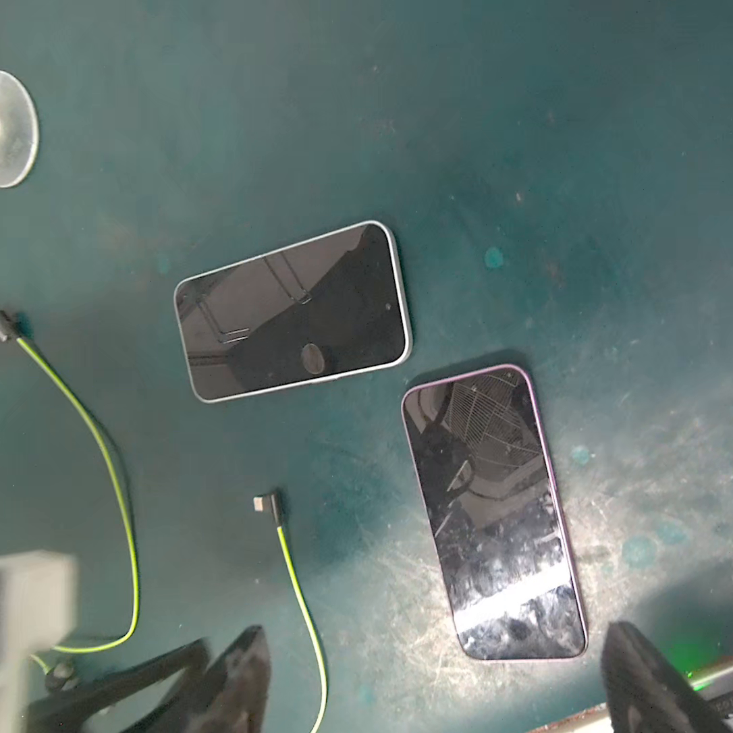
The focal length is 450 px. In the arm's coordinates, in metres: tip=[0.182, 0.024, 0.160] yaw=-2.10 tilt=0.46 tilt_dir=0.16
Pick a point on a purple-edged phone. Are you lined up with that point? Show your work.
Purple-edged phone: pixel (482, 462)
Where the gripper would land: (516, 469)
Error right in the picture ≈ -0.018 m
Error up in the picture ≈ 0.001 m
Picture right, in the arm's axes = (cos(yaw), sin(yaw)) = (cos(-2.10), sin(-2.10)) = (-0.505, -0.863)
Picture up, in the arm's axes = (-sin(yaw), cos(yaw)) = (0.863, -0.505)
Move = error right · picture right + error up · picture up = -0.018 · (-0.505, -0.863) + 0.001 · (0.863, -0.505) = (0.010, 0.015) m
Target = tip + move = (0.182, 0.024) + (0.010, 0.015) = (0.192, 0.039) m
Distance to move = √(0.010² + 0.015²) = 0.018 m
Lined up (within 0.02 m)? 0.018 < 0.02, so yes
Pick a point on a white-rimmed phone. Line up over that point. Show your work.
White-rimmed phone: pixel (297, 316)
Where the gripper would land: (516, 469)
Error right in the picture ≈ -0.129 m
Error up in the picture ≈ 0.074 m
Picture right, in the arm's axes = (cos(yaw), sin(yaw)) = (cos(-2.10), sin(-2.10)) = (-0.505, -0.863)
Picture up, in the arm's axes = (-sin(yaw), cos(yaw)) = (0.863, -0.505)
Move = error right · picture right + error up · picture up = -0.129 · (-0.505, -0.863) + 0.074 · (0.863, -0.505) = (0.129, 0.074) m
Target = tip + move = (0.182, 0.024) + (0.129, 0.074) = (0.311, 0.098) m
Distance to move = √(0.129² + 0.074²) = 0.149 m
Lined up to begin with (within 0.02 m)? 0.149 ≥ 0.02, so no
